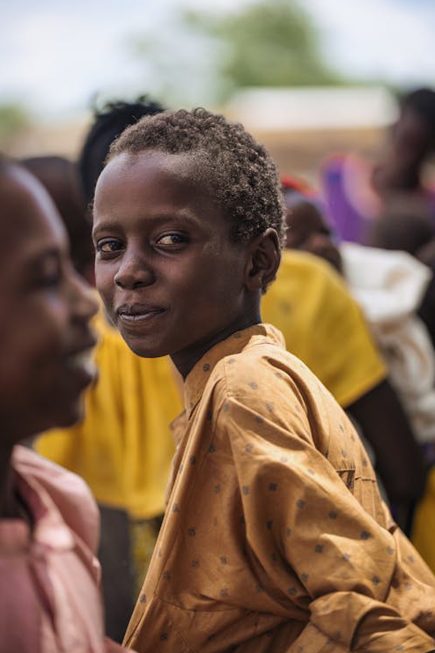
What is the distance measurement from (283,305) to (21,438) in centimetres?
162

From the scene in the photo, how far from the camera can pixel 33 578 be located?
4.09 ft

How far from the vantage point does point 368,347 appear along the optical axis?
2947 millimetres

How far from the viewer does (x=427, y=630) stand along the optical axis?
5.36 ft

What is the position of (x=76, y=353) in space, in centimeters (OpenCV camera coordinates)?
(-19, 4, 130)

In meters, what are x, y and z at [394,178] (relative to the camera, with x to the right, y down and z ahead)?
(1.08, -0.90, 5.80)

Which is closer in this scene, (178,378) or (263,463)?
(263,463)

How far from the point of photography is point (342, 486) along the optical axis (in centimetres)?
158

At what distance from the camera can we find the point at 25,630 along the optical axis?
119cm

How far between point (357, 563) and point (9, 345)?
675mm

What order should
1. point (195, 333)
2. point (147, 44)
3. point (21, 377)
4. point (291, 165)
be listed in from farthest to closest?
point (147, 44) → point (291, 165) → point (195, 333) → point (21, 377)

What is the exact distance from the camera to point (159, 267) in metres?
1.76

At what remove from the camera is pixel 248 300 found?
191cm

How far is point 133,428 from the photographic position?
2986mm

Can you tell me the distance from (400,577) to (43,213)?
89cm

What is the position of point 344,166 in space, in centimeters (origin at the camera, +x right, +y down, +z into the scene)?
(81, -101, 602)

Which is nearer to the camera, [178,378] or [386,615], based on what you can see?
[386,615]

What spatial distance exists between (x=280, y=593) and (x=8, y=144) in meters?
12.9

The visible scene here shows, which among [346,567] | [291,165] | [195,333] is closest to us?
[346,567]

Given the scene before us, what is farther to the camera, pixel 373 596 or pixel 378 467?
pixel 378 467

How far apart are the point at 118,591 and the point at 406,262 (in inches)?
60.5

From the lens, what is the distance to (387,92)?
17655mm

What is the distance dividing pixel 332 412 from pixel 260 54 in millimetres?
41524
